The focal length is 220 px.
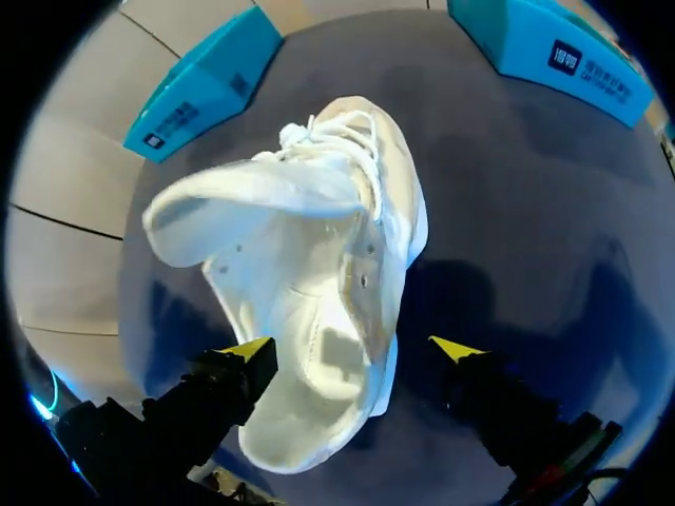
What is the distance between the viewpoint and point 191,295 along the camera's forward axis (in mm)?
259

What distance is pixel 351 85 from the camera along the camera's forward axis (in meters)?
0.23

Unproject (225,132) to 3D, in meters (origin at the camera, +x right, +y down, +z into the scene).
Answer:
(-0.221, -0.221, 0.294)

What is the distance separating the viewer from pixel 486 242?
0.17 metres

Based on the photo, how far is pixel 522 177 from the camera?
160mm

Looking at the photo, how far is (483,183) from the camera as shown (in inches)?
6.78

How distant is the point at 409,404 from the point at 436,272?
0.396 feet

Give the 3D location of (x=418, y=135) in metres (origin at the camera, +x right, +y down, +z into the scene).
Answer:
(0.068, -0.128, 0.196)

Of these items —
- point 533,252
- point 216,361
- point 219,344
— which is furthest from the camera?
point 219,344

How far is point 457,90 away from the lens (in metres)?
0.19

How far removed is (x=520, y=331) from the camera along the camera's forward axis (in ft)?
0.48

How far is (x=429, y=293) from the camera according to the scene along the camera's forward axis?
175mm

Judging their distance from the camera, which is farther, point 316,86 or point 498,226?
point 316,86

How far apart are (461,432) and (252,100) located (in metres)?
0.54

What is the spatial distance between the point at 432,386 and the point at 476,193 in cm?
17.6

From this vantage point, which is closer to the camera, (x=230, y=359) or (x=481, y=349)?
(x=230, y=359)

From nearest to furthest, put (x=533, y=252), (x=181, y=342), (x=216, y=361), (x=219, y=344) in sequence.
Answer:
(x=216, y=361)
(x=533, y=252)
(x=219, y=344)
(x=181, y=342)

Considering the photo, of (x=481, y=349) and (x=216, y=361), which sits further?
(x=481, y=349)

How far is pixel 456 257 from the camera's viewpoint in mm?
172

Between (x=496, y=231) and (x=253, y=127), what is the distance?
0.34 metres

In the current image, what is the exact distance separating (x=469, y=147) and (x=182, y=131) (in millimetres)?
504

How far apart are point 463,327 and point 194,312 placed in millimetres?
332

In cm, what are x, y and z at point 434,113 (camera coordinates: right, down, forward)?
(9.0, -16.1, 19.4)
